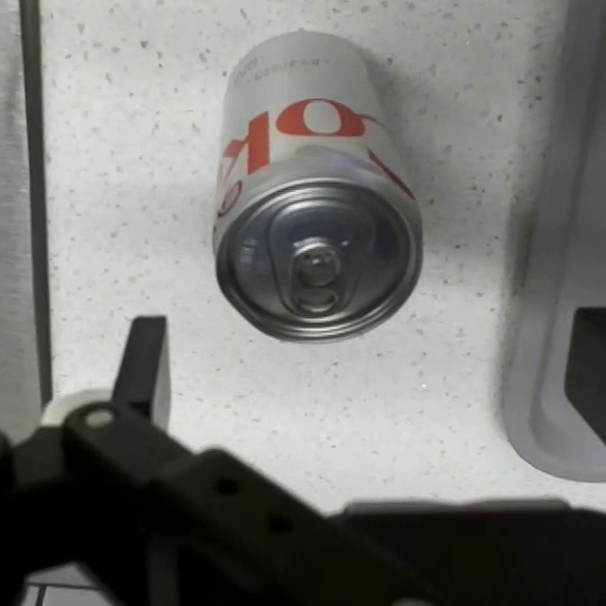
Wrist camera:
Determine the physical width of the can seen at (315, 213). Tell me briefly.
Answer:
Around 5 centimetres across.
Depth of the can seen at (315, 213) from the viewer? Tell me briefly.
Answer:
That's 19 centimetres.
